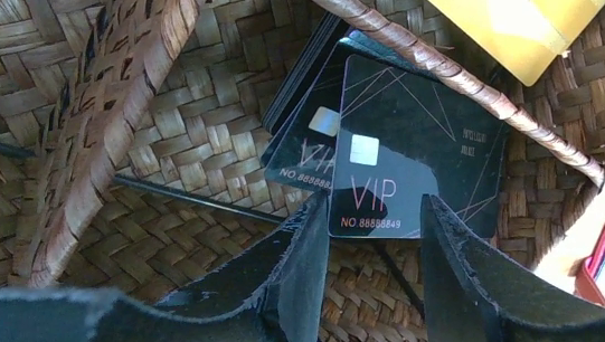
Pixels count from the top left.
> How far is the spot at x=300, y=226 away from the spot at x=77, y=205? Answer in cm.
4.4 centimetres
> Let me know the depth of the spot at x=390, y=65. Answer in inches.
6.3 inches
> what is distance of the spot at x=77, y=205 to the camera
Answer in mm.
95 millimetres
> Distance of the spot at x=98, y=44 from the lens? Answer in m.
0.136 metres
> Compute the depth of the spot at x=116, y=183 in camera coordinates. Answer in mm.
181 millimetres
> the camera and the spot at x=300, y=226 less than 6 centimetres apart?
No
